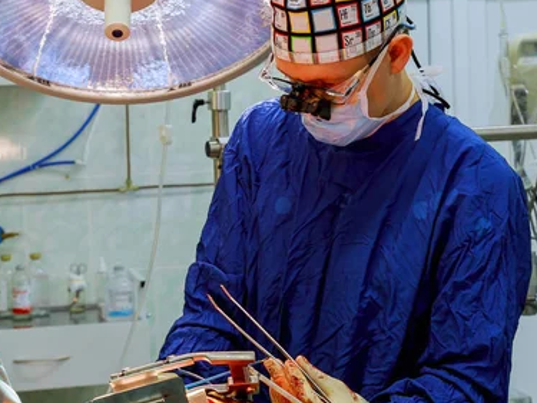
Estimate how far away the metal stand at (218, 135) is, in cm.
218.2
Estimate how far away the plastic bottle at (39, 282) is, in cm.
315.2
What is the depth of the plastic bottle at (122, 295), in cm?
299.5
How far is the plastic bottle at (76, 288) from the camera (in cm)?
309.8
